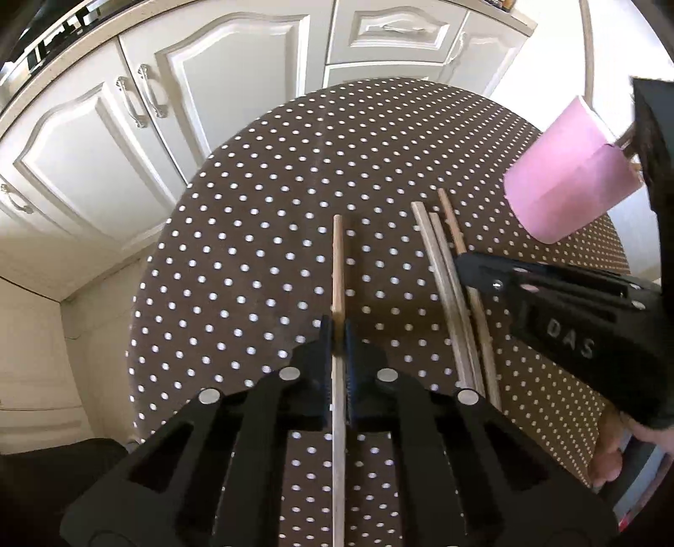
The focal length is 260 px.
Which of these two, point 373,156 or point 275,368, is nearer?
point 275,368

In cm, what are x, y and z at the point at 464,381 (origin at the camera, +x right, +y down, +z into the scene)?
(7.0, 6.8, 12.2)

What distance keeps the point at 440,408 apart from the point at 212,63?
568 millimetres

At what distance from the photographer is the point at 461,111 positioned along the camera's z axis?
0.212 metres

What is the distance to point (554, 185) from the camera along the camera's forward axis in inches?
5.06

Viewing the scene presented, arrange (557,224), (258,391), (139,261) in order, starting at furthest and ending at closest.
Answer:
(139,261)
(557,224)
(258,391)

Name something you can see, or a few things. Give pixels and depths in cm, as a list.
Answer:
- brown polka-dot cloth (270,177): 15.2 cm

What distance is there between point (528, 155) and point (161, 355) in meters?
0.281

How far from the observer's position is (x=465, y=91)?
0.231 m

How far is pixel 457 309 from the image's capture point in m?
0.136

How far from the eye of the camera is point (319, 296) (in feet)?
0.431

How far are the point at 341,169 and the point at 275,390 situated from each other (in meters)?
0.135

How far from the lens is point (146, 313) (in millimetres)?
115

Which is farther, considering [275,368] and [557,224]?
[557,224]

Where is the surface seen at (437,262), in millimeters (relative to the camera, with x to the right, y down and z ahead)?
(57, 1, 142)

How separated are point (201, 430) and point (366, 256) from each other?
0.380 feet

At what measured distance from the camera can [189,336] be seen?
0.115 meters

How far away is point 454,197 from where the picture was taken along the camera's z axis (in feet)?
0.547
